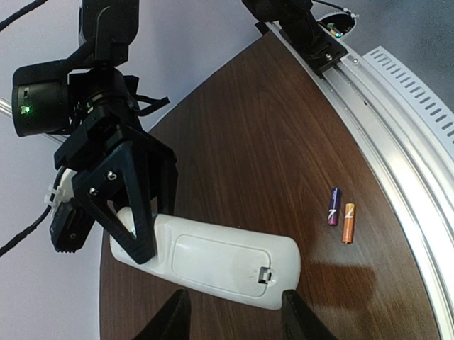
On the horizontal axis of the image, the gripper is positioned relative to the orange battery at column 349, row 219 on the left.
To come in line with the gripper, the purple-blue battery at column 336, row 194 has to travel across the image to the left.
